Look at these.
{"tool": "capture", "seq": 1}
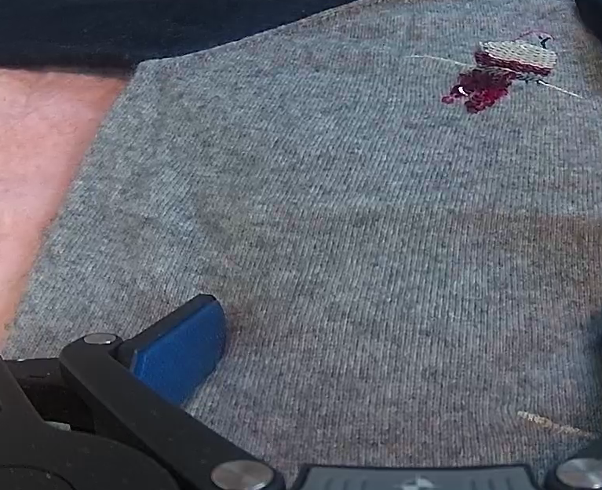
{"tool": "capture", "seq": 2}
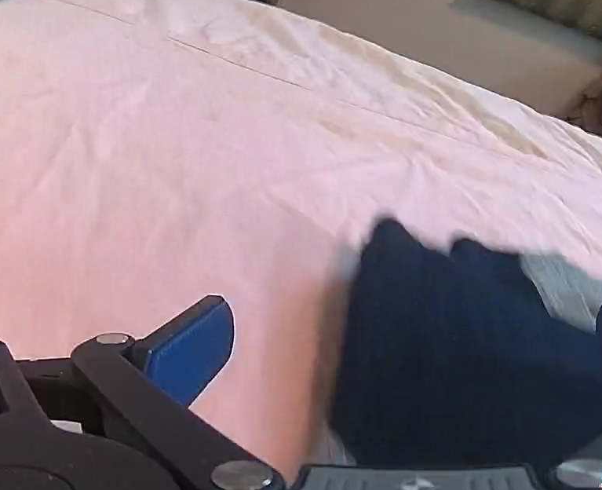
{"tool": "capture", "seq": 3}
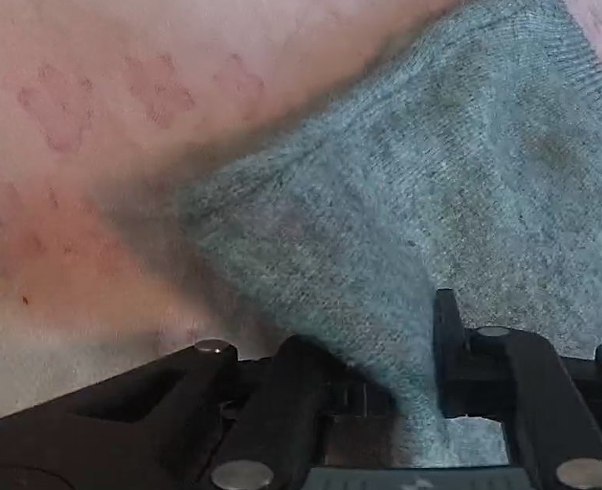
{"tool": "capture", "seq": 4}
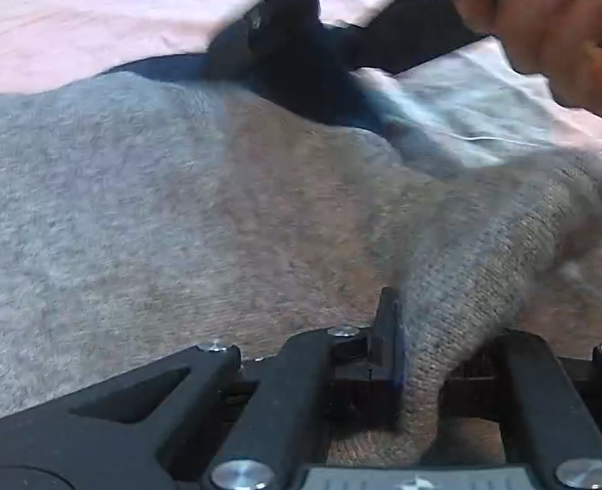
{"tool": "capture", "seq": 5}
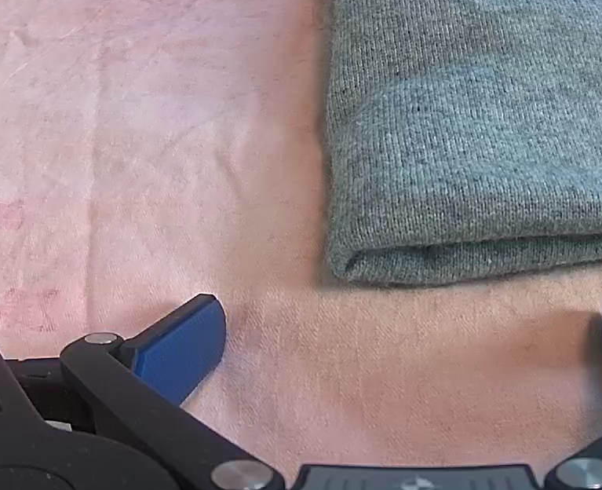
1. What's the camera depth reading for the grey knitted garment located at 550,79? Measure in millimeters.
167
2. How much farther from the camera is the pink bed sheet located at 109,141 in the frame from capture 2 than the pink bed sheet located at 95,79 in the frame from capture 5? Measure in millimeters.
73
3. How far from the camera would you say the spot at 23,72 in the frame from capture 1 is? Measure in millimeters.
263
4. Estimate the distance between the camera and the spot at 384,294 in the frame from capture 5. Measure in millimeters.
151
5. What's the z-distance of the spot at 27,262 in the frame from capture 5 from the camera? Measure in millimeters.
175
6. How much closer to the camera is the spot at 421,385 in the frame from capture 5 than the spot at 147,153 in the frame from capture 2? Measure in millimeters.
187
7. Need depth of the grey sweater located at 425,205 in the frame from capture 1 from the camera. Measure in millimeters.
172
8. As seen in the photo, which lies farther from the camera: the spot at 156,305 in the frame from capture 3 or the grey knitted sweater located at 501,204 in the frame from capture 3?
grey knitted sweater located at 501,204 in the frame from capture 3
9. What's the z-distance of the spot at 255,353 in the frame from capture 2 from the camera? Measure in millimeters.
236
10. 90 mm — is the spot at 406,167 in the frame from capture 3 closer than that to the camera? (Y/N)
N
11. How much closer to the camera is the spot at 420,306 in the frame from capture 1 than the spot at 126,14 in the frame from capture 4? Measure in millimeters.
281
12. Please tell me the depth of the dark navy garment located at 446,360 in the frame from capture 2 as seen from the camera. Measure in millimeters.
239
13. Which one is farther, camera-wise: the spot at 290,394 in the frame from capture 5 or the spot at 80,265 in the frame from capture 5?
spot at 80,265 in the frame from capture 5
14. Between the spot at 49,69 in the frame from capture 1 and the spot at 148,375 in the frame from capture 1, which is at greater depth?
spot at 49,69 in the frame from capture 1
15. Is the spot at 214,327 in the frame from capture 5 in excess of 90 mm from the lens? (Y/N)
Y
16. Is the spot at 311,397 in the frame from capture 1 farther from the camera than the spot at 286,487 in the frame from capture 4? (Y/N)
Y
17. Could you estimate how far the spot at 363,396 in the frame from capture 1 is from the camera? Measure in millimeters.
132
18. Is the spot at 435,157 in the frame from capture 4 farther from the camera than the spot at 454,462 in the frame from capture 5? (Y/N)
Y
